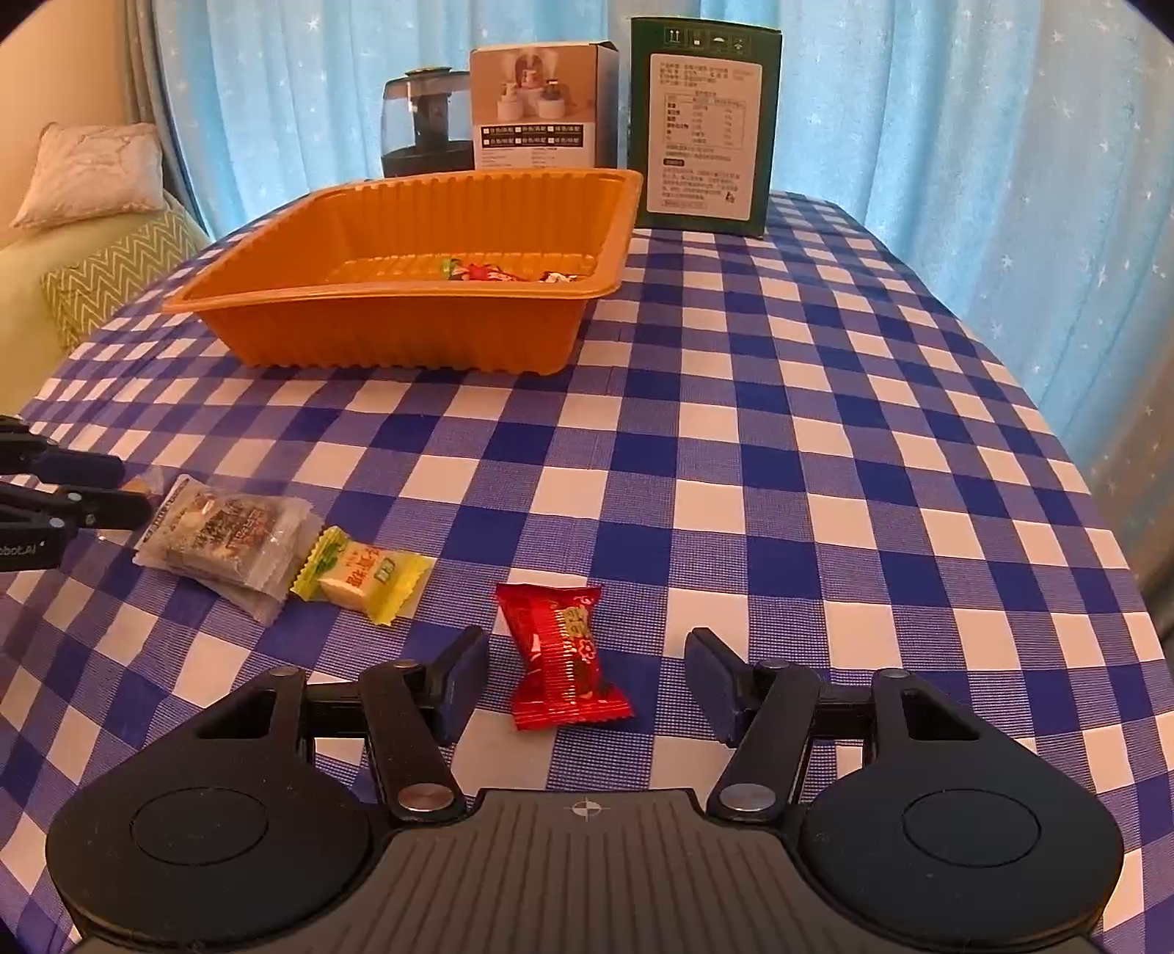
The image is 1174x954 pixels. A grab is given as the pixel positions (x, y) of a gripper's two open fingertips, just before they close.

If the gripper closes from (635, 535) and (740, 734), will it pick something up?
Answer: No

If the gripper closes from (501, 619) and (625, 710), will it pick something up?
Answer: No

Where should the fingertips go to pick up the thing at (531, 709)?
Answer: [[478, 675], [639, 649]]

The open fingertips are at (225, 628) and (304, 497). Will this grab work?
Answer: Yes

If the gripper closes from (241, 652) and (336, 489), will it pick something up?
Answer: Yes

